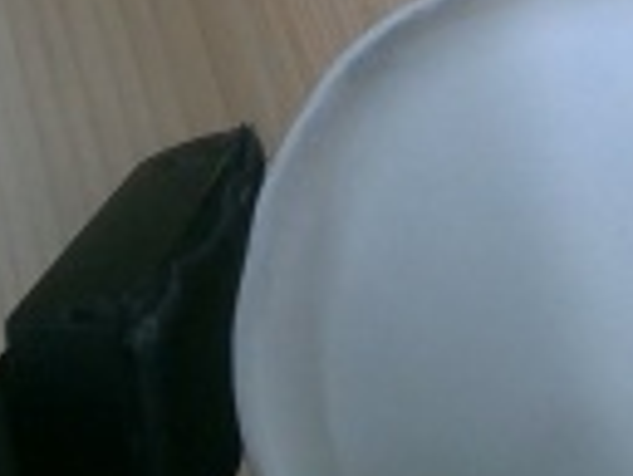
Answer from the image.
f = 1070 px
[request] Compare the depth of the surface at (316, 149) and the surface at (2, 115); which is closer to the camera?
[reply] When the surface at (316, 149) and the surface at (2, 115) are compared by distance to the camera, the closer is the surface at (316, 149).
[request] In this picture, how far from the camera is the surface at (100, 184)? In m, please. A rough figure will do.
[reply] Seen from the camera, the surface at (100, 184) lies at a depth of 0.26 m.
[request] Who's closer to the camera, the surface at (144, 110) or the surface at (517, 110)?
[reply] Between the surface at (144, 110) and the surface at (517, 110), the one more in the foreground is the surface at (517, 110).
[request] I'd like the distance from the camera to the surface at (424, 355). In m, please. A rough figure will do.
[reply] The camera depth at the surface at (424, 355) is 0.08 m.
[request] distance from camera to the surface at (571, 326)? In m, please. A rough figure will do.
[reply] Relative to the camera, the surface at (571, 326) sits at a depth of 0.07 m.
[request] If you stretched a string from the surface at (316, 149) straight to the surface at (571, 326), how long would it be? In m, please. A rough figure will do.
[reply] The real-world distance between the surface at (316, 149) and the surface at (571, 326) is approximately 0.02 m.
